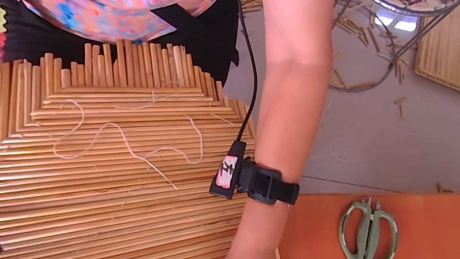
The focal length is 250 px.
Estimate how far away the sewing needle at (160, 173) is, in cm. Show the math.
Edges: (146, 160), (177, 189)
Real span ≈ 5.7 cm
Span in pixels = √((177 - 146)² + (189 - 160)²) = 42 px
Distance = focal length × real span / span in pixels = 250 × 5.7 / 42 = 33.9 cm
